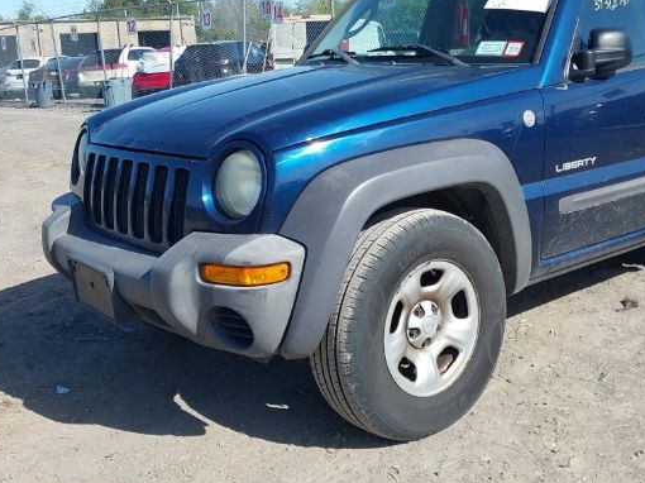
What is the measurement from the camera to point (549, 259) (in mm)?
3765

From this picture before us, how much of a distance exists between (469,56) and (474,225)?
0.80 metres

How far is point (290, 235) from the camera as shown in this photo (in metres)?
2.95

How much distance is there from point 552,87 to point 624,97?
1.50 feet

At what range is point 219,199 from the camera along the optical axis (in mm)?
3094

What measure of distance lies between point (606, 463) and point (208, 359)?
1980 mm

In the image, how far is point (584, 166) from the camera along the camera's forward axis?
3.74 meters

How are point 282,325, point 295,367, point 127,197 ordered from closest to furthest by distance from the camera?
point 282,325
point 127,197
point 295,367

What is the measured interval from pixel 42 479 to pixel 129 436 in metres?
0.40

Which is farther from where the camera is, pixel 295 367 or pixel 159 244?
pixel 295 367

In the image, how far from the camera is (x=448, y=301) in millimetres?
3332

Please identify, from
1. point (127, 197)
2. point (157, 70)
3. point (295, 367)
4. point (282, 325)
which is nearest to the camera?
point (282, 325)

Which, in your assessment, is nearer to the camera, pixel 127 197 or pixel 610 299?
pixel 127 197

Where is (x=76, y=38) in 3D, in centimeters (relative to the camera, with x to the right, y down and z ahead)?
(-1205, -998, 4323)

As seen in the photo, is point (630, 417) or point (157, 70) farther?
point (157, 70)

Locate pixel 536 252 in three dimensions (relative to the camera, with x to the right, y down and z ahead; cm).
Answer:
(91, 5, 369)

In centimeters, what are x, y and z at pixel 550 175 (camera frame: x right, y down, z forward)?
(96, -28, 361)

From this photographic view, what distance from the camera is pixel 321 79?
12.4 feet

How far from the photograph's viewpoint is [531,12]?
377 centimetres

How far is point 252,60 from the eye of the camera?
639 inches

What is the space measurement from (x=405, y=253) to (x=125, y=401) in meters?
1.55

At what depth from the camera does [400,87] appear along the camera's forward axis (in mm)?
3373

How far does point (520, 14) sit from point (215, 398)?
2.15 m
